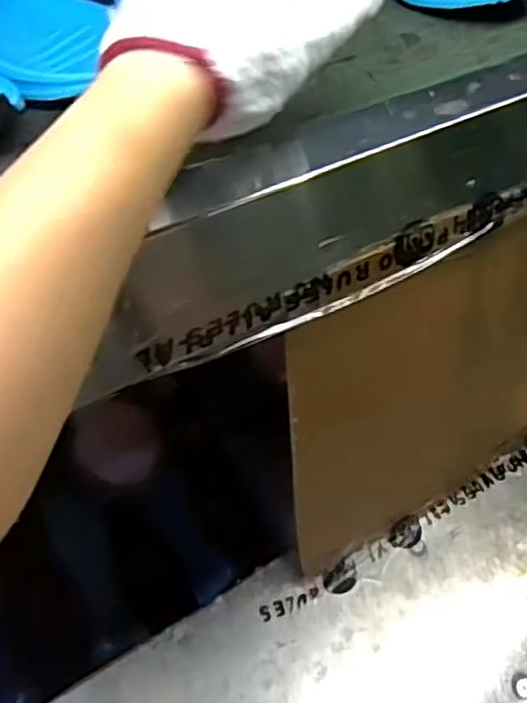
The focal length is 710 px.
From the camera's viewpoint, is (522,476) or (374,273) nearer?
(374,273)

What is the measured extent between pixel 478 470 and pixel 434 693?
0.683 feet

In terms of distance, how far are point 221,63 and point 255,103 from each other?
0.028 m

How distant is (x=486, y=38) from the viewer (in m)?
0.476

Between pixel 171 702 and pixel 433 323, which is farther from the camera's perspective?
pixel 171 702

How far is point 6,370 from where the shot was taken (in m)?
0.240

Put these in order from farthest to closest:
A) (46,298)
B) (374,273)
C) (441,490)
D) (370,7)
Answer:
(441,490)
(374,273)
(370,7)
(46,298)

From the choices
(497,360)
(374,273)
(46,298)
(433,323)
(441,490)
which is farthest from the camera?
(441,490)

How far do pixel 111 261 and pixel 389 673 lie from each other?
46.9cm

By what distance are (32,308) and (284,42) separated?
14.8 cm

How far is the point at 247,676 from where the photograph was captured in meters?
0.606

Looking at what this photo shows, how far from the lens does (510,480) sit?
0.700 meters

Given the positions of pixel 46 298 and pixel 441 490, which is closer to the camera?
pixel 46 298

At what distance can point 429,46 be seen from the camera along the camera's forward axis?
0.470 meters

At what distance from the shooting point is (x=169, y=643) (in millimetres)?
634

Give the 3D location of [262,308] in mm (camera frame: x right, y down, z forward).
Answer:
(0, -26, 417)

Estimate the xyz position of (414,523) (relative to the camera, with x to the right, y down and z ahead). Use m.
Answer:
(0.144, 0.160, 0.680)

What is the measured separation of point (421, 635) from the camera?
2.024ft

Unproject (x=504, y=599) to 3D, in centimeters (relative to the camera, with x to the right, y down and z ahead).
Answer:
(21.1, 21.4, 62.8)

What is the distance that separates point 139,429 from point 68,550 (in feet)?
0.442

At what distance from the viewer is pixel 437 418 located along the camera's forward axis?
1.995 feet

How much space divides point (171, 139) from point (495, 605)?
0.522 m

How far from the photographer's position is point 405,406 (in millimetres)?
567
